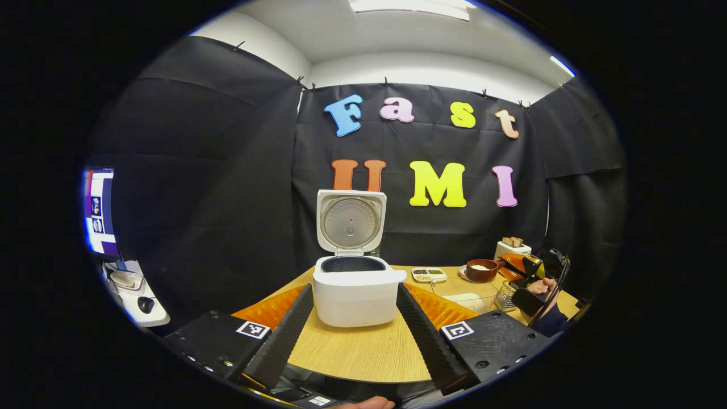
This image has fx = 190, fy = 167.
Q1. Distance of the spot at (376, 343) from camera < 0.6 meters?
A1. Yep

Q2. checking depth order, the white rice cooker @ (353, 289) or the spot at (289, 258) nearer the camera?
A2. Should be the white rice cooker @ (353, 289).

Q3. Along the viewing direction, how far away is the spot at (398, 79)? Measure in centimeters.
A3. It's roughly 103.1 centimeters from the lens.

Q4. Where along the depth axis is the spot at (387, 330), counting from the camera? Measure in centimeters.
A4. It's 35.5 centimeters away.

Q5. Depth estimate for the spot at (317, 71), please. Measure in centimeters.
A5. 117.0 centimeters, roughly.

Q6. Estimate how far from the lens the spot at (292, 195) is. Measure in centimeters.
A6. About 103.8 centimeters from the camera.

